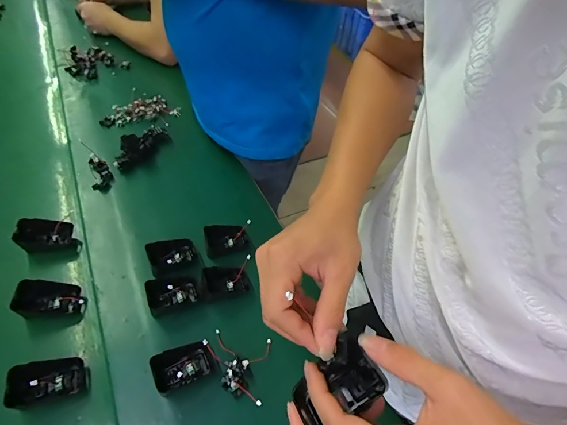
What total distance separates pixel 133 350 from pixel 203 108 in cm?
42.3

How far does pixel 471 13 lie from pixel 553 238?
136 millimetres

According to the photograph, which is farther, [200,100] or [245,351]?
[200,100]

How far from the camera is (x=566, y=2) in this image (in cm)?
14.8

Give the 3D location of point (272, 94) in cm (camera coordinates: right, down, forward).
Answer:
(-1.9, -20.1, 55.4)

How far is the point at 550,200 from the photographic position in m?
0.179

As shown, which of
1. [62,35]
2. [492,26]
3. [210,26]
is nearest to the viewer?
[492,26]

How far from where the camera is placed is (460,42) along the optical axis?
0.649 feet

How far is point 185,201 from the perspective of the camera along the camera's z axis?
1.937ft

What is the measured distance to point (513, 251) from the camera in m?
0.209

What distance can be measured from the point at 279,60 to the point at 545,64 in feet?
1.378

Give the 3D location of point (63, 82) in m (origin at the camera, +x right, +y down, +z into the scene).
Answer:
(-0.513, -0.304, 0.759)

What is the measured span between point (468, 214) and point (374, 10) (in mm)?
193

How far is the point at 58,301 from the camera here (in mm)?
427

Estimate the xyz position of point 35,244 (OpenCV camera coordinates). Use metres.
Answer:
(-0.355, 0.046, 0.468)

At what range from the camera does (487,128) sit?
195 millimetres

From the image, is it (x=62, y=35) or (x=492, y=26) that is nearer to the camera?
(x=492, y=26)

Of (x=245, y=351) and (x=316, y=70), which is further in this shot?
(x=316, y=70)

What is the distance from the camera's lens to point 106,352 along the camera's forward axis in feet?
1.337

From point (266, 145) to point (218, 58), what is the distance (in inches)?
6.45

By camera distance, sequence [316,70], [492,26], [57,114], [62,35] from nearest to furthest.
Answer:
[492,26] < [316,70] < [57,114] < [62,35]

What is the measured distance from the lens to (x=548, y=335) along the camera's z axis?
0.203m

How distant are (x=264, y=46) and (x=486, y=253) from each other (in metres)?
0.433
